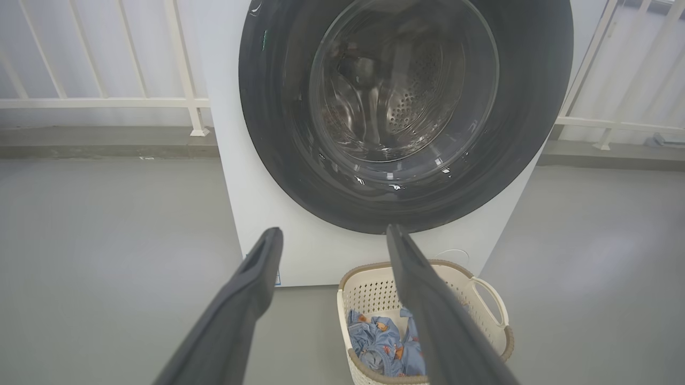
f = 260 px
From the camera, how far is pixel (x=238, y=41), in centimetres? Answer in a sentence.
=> Along the camera's viewing axis, pixel (x=238, y=41) is 33.7 centimetres out.
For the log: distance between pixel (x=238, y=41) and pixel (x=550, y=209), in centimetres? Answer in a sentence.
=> The estimated distance from pixel (x=550, y=209) to pixel (x=238, y=41) is 114.8 centimetres.
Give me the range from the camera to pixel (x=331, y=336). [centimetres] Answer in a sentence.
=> In this image, the depth of pixel (x=331, y=336) is roughly 54.4 centimetres.
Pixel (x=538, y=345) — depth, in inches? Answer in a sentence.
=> Pixel (x=538, y=345) has a depth from the camera of 21.2 inches.
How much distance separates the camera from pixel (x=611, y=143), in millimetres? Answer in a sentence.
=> From the viewpoint of this photo, pixel (x=611, y=143) is 1392 millimetres away.
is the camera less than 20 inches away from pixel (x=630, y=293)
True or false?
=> False
